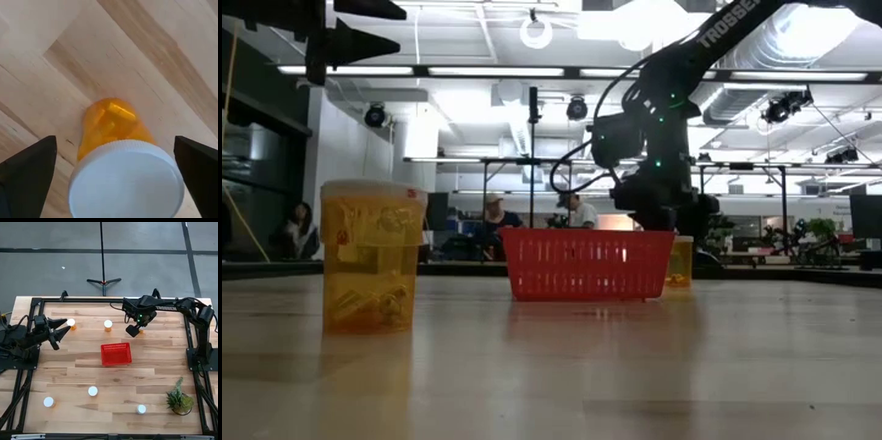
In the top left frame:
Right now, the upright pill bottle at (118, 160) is 4.1 cm from the gripper tips.
